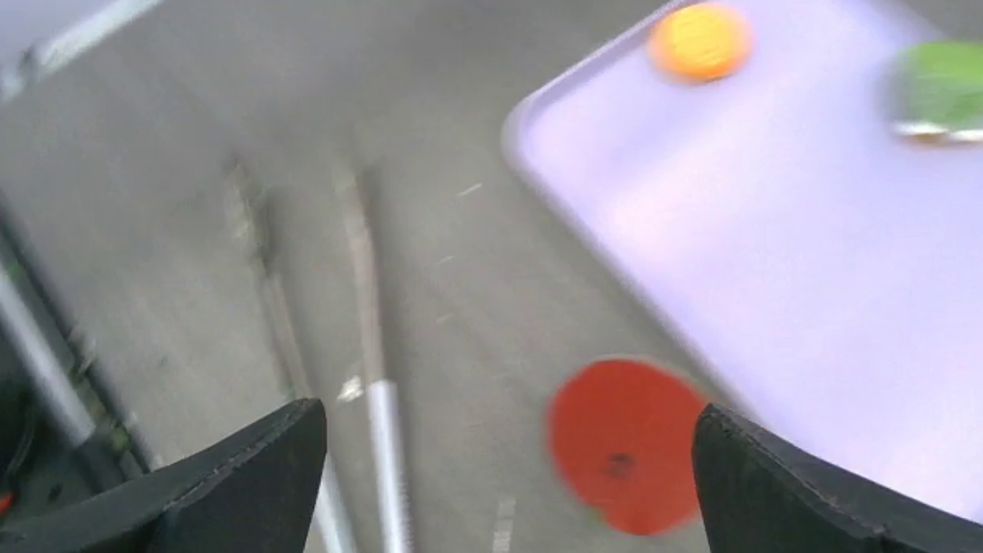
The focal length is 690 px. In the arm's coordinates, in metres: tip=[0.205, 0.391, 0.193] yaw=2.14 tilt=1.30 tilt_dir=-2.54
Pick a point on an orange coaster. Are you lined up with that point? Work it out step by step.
Orange coaster: pixel (626, 409)
Where the gripper would land if it went straight down: (553, 537)
Gap right in the picture ≈ 0.036 m
Gap up in the picture ≈ 0.058 m
Picture right, in the arm's axes = (cos(yaw), sin(yaw)) = (cos(2.14), sin(2.14)) = (-0.539, 0.842)
Picture up, in the arm's axes = (-sin(yaw), cos(yaw)) = (-0.842, -0.539)
Move = gap right * picture right + gap up * picture up = 0.036 * (-0.539, 0.842) + 0.058 * (-0.842, -0.539) = (-0.068, -0.001) m
Target = tip + move = (0.205, 0.391) + (-0.068, -0.001) = (0.137, 0.390) m
Length of the move = sqrt((-0.068)^2 + (-0.001)^2) = 0.068 m
Lined up (within 0.02 m)? 0.068 >= 0.02, so no
